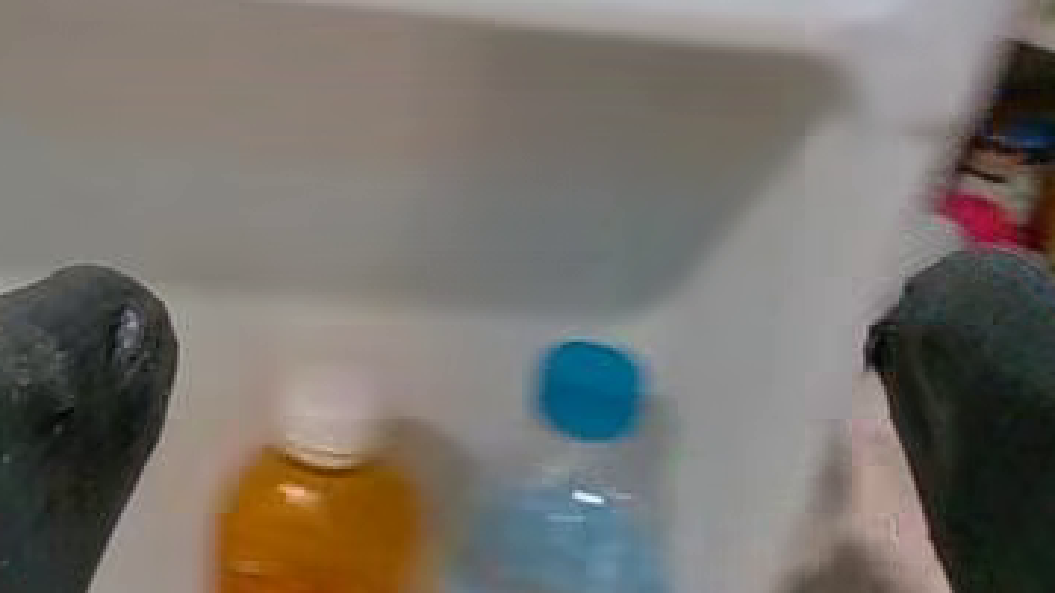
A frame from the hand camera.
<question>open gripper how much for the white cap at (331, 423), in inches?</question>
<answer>The white cap at (331, 423): about 1.1 inches.</answer>
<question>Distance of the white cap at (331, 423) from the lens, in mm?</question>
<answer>About 312 millimetres.</answer>
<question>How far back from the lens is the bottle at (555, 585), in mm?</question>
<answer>The bottle at (555, 585) sits about 325 millimetres away.</answer>
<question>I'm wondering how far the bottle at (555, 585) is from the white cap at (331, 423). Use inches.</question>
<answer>It comes to 3.1 inches.</answer>
